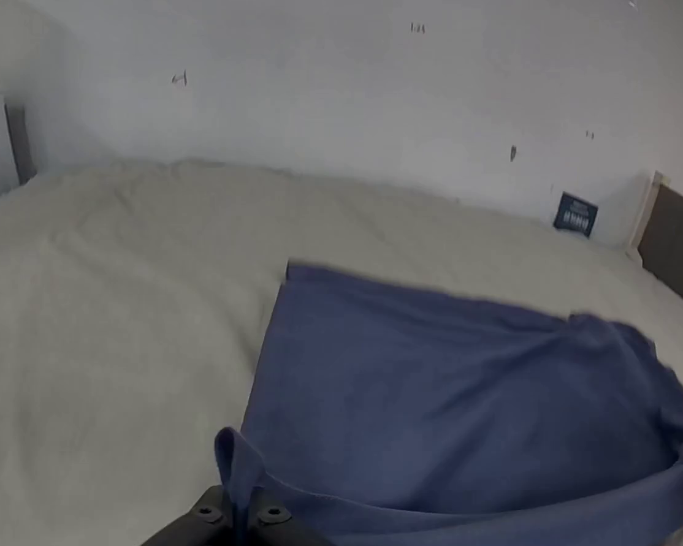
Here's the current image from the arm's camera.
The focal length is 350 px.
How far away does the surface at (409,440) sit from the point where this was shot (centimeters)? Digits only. 23.9
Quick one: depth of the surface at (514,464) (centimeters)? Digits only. 23.6
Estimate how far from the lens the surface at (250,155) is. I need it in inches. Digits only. 38.3
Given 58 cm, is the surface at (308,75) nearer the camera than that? No.
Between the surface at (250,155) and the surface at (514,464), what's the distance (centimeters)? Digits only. 97.2
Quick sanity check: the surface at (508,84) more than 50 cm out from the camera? Yes.
